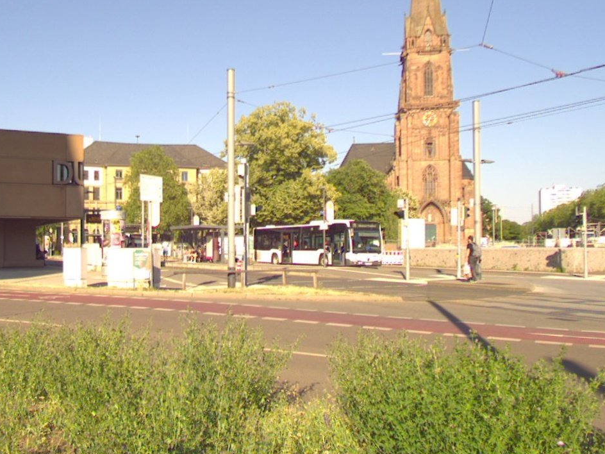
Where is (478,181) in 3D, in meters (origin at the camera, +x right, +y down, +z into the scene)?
(6.94, -1.82, 27.69)

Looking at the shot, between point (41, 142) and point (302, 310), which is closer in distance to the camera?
point (302, 310)

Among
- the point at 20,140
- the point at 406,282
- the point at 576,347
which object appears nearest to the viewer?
the point at 576,347

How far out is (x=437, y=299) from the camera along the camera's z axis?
19351 mm

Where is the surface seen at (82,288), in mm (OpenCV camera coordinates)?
(-7561, 2052, 21079)

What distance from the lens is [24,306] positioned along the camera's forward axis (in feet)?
48.8

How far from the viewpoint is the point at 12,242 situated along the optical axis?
36333 mm

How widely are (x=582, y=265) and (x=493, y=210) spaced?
15891mm

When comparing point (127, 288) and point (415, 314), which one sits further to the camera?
point (127, 288)

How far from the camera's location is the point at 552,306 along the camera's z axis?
689 inches

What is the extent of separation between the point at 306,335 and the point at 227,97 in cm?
1215

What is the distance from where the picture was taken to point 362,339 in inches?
416

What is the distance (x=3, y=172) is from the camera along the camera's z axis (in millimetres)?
32490

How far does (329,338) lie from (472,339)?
7.39 ft

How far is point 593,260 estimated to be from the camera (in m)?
39.5

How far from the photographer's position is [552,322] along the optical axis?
44.6 ft

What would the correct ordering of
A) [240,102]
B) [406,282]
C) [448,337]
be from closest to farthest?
[448,337], [240,102], [406,282]

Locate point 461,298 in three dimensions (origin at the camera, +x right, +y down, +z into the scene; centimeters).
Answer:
(455, 205, 2001)

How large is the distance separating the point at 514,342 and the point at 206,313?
6.11 meters

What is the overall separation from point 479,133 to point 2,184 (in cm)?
2368

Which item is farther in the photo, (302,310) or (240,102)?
(240,102)

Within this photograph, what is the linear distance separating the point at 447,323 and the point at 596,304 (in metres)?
6.99

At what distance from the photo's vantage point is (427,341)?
10554mm
